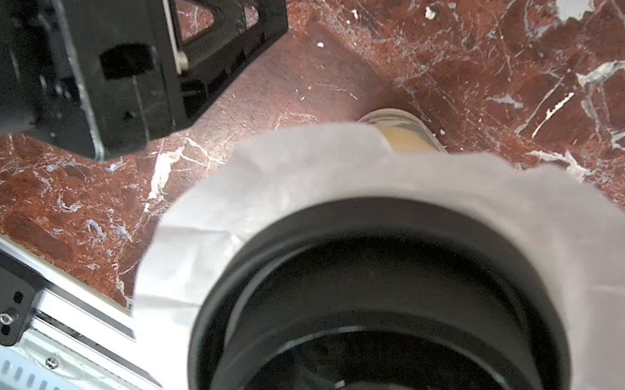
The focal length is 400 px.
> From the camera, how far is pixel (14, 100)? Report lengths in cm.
From the viewpoint of this photo, pixel (14, 100) is 12.0 cm away.
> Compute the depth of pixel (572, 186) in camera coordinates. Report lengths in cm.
From the lens, pixel (572, 186) is about 7.1 cm away.
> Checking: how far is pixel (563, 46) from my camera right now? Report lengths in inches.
From where the picture was taken, pixel (563, 46) is about 8.4 in away.
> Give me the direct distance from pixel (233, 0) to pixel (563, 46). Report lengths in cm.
Going straight from pixel (233, 0) to pixel (563, 46) covers 18.0 cm.
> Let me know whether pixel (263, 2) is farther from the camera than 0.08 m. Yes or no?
Yes.
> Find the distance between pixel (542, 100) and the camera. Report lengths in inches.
The depth of pixel (542, 100) is 8.8 in.
